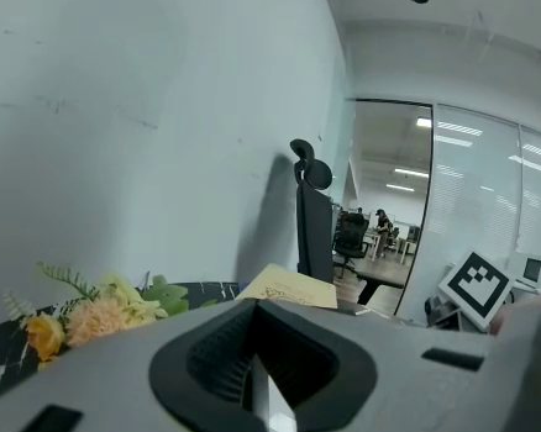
| nearer to lens (the surface at 117,105 / the surface at 230,237) | the surface at 117,105 |
| distance from camera to the surface at 245,147 | 22 inches |
| the surface at 230,237–the surface at 245,147 distance | 11 inches |
